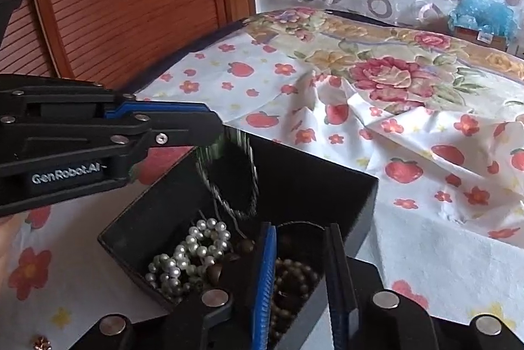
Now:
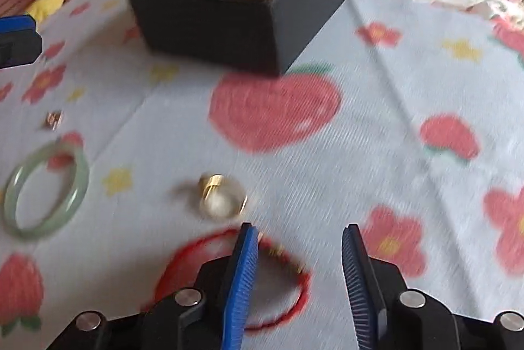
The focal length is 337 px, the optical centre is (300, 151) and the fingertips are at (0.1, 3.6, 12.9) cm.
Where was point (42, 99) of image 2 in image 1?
[28, 299]
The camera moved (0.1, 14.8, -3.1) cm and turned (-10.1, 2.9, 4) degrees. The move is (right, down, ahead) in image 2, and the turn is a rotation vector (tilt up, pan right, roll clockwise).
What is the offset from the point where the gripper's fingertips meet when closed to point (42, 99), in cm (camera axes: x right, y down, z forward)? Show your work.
Same point in image 1: (28, 299)
Lens distortion: too large to triangulate
Depth by eye: about 22.7 cm
Right of the camera: about -22.4 cm
Down from the camera: about -4.5 cm
From the fingertips = (right, down, depth) - fingertips = (-22.4, -4.5, 22.7) - (0.1, 3.6, 12.9) = (-22.5, -8.1, 9.8) cm
Is that point where the fingertips would close? no
